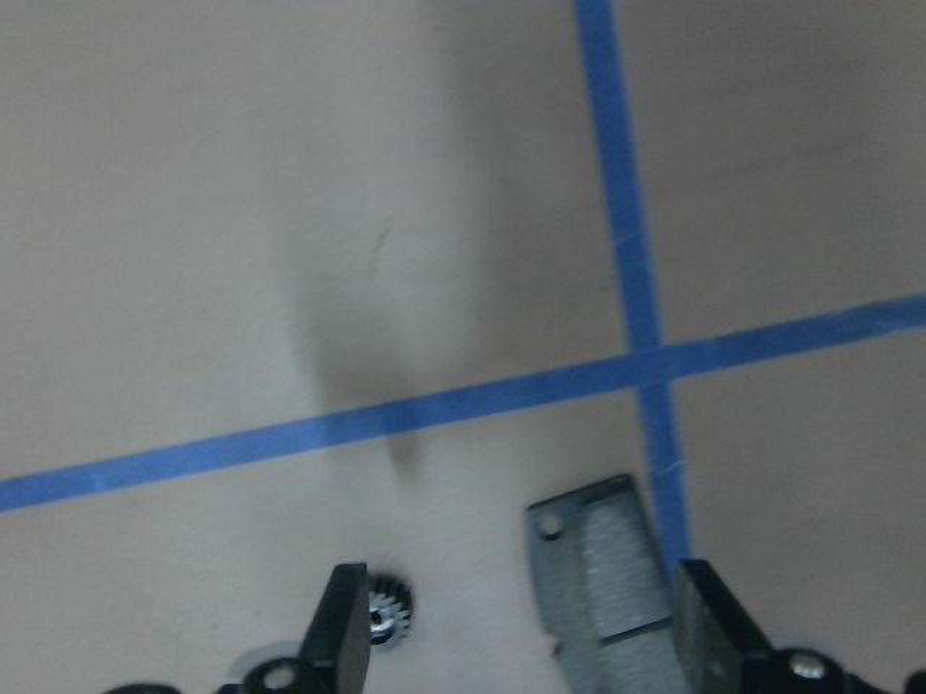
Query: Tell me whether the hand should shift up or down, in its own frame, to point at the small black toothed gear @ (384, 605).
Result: Down
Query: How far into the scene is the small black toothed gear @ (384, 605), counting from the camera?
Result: 208 millimeters
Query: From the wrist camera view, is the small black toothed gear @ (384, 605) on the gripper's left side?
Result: Yep
